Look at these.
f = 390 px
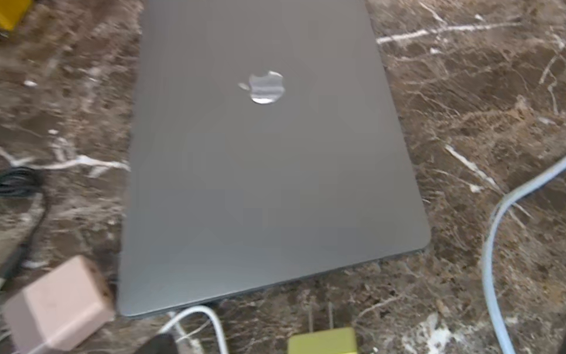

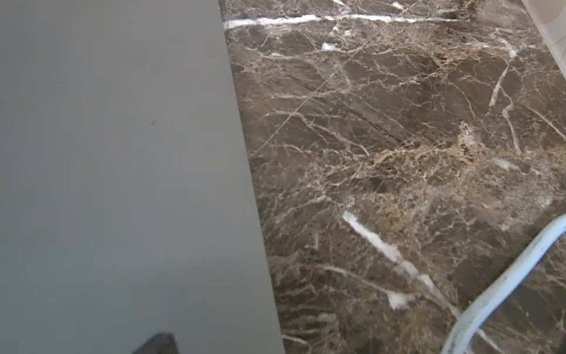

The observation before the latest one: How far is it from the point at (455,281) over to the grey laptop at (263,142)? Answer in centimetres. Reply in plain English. The distance of the point at (455,281) from the grey laptop at (263,142) is about 17.7 cm.
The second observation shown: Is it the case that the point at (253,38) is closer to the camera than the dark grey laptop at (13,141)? no
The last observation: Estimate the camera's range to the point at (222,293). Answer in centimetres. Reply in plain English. The range from the camera to the point at (222,293) is 15.1 cm.
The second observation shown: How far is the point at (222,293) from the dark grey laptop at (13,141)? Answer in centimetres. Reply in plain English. A straight line from the point at (222,293) to the dark grey laptop at (13,141) would be 9.5 cm long.
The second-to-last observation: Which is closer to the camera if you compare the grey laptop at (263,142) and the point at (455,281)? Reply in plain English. Between the grey laptop at (263,142) and the point at (455,281), the one that comes first in depth is the point at (455,281).
